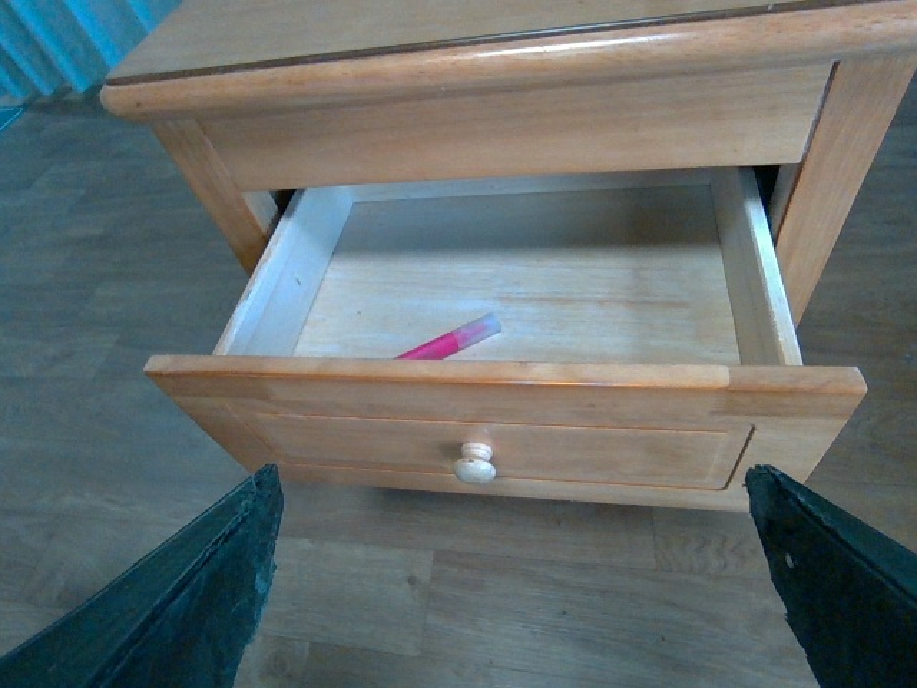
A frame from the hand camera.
Prompt: How far does the hand have to reach forward to get level with the open honey-wood drawer at (x=502, y=376) in inches? Roughly is fine.
Response: 6

Prompt: pointing line of jaws within 1 inch of the open honey-wood drawer at (x=502, y=376)
Response: no

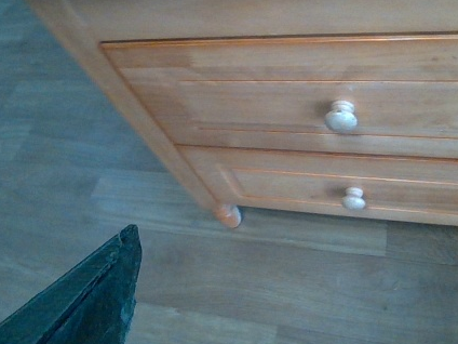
Prompt: How far does the hand have to reach forward to get level with the drawer at (x=252, y=102) in inches? Roughly is fine.
Response: 10

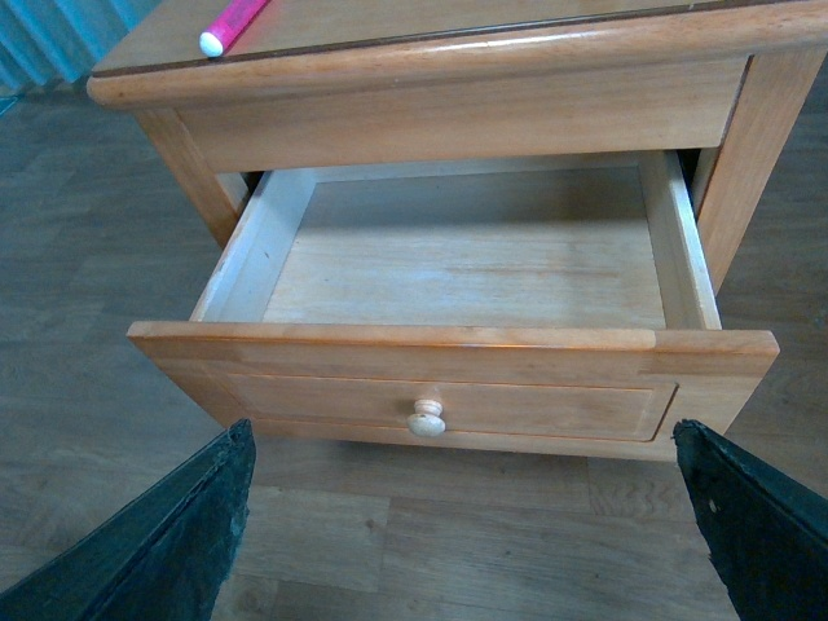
Prompt: How far does the hand have to reach forward to get level with the drawer at (x=387, y=338) in inches? Roughly is fine.
Response: 6

